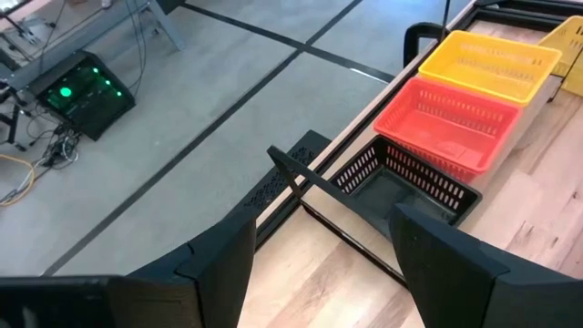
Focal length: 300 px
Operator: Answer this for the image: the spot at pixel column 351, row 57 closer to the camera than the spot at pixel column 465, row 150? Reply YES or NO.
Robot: NO.
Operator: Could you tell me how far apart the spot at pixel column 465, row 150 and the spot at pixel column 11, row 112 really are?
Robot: About 365.0 cm.
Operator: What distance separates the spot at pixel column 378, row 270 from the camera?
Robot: About 41.5 cm.
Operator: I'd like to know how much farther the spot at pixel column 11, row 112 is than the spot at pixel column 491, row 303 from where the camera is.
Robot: About 261.5 cm.
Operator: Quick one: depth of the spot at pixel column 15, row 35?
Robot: About 216.5 cm.
